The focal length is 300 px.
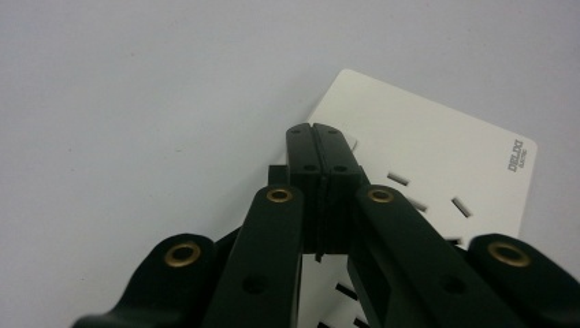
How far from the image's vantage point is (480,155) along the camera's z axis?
11.5 cm

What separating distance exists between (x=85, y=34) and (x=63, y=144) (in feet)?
0.279

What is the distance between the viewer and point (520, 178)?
110 mm

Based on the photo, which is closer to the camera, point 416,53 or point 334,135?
point 334,135

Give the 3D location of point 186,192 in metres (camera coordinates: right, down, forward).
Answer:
(-0.048, 0.013, 0.139)

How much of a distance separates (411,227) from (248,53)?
0.148m

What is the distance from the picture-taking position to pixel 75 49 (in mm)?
186

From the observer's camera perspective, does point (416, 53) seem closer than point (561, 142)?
No

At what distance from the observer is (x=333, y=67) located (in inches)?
6.74

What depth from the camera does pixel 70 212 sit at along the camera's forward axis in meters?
0.136

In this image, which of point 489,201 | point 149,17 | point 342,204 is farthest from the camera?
point 149,17

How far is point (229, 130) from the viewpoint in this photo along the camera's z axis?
0.154 meters

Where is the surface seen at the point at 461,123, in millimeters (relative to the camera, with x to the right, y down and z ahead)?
(71, -17, 122)

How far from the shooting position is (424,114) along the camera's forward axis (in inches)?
4.91

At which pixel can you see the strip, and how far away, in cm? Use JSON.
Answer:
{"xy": [437, 157], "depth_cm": 11.5}

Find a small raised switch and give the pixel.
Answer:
[350,142]

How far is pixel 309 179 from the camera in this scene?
8.5 cm

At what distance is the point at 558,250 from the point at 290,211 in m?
0.123

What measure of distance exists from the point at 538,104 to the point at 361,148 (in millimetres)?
110
